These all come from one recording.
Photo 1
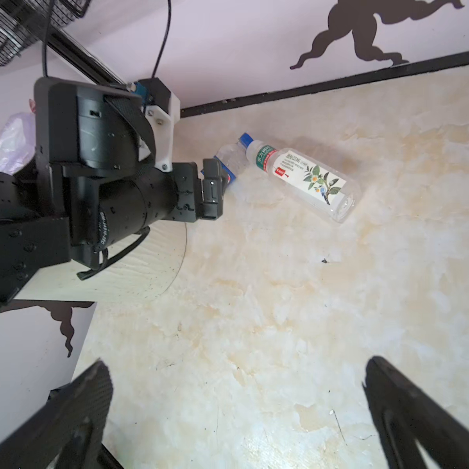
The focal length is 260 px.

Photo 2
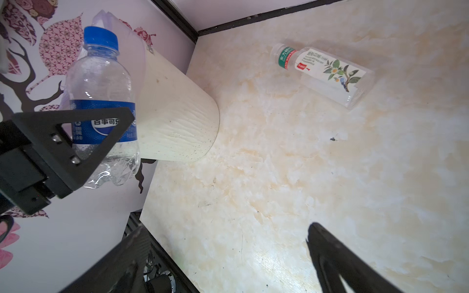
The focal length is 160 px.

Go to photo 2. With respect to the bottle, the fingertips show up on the left side of the frame.
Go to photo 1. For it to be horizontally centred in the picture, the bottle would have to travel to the left.
